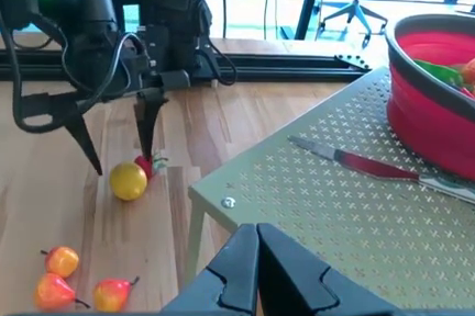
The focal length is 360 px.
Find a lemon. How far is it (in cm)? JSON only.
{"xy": [128, 176], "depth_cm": 41.3}
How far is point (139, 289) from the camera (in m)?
0.36
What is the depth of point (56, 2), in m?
0.31
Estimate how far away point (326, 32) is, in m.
3.05
